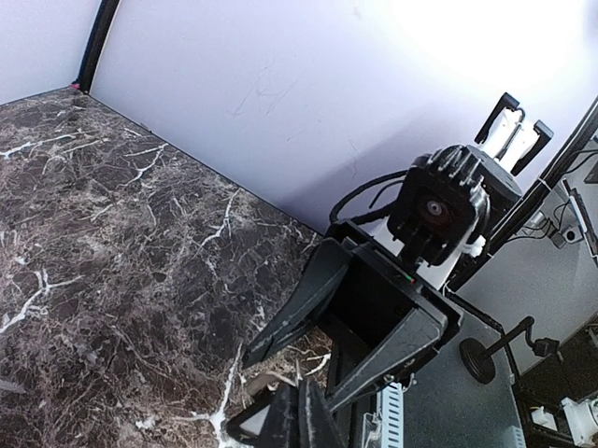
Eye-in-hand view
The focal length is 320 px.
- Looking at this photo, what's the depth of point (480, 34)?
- 17.4in.
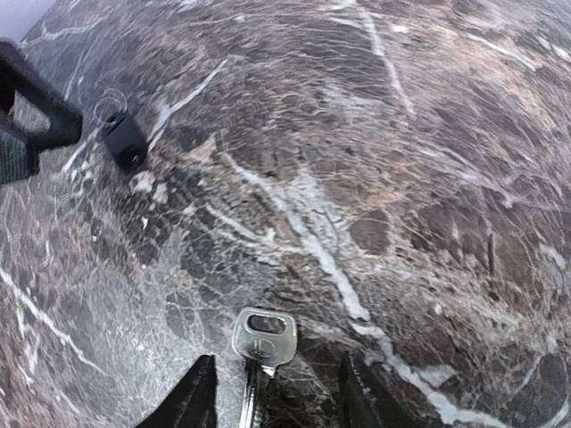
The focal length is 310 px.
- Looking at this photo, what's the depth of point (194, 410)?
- 2.6in.
